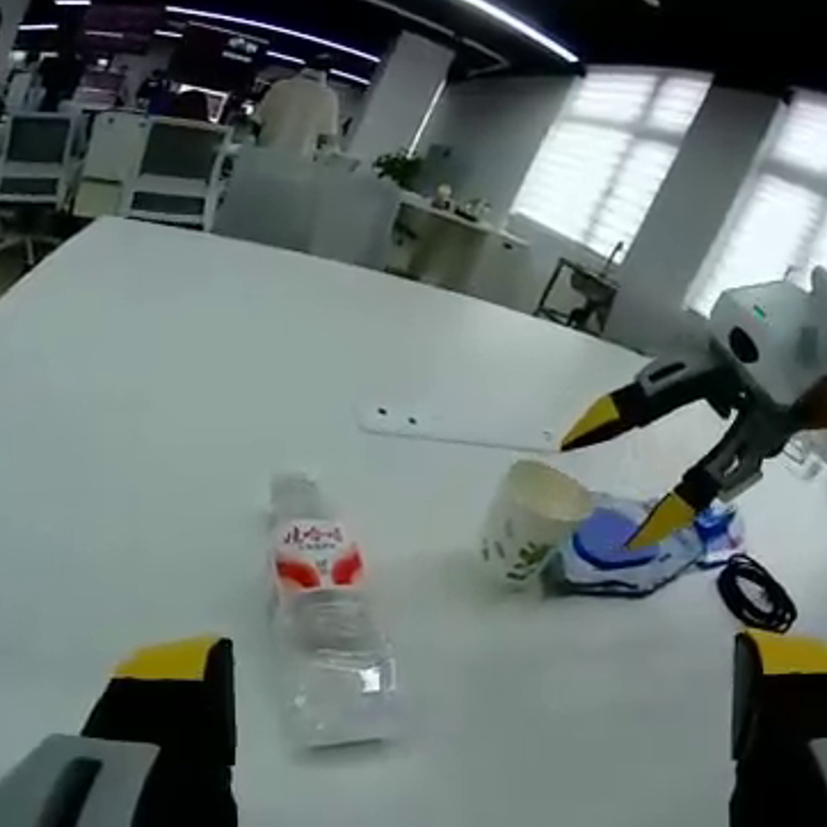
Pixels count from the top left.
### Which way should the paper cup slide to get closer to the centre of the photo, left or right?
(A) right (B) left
B

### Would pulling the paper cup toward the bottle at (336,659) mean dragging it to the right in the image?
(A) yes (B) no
B

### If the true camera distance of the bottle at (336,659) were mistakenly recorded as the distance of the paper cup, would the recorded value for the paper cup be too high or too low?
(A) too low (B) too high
A

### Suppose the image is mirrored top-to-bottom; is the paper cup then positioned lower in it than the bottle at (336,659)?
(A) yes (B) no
A

